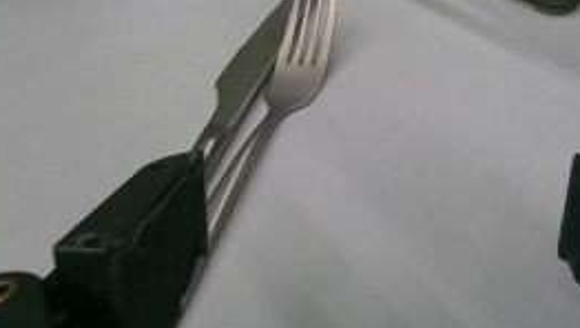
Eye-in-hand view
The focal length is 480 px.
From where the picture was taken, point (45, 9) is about 29.2 cm away.
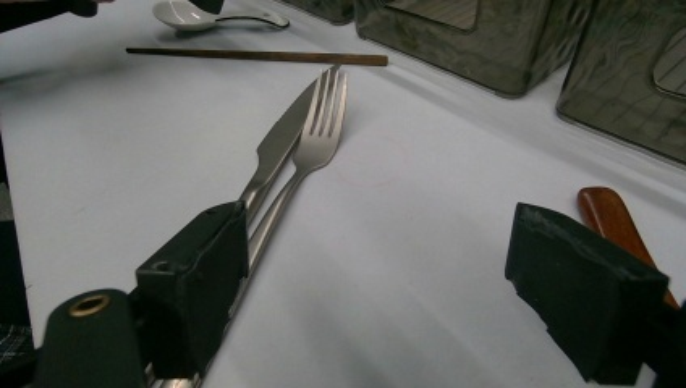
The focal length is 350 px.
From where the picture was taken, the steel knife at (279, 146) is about 20.1 cm away.
